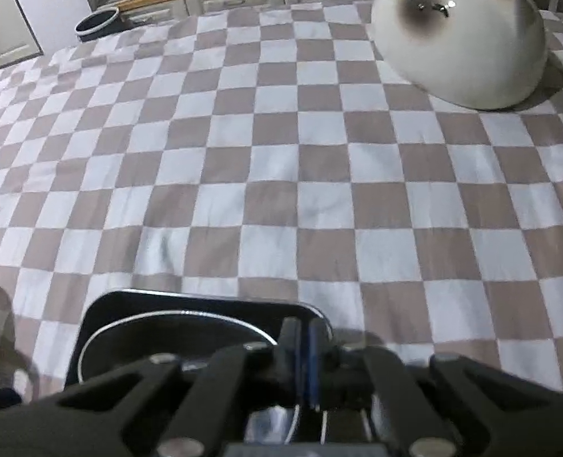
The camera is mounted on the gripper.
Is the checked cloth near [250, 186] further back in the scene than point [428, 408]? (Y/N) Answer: Y
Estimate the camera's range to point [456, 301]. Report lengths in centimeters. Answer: 24.2 cm
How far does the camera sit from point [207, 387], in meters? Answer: 0.078 m
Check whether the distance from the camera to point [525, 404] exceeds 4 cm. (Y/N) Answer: Y
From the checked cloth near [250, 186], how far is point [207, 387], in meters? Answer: 0.250 m
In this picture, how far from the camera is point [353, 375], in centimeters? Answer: 9.2 cm
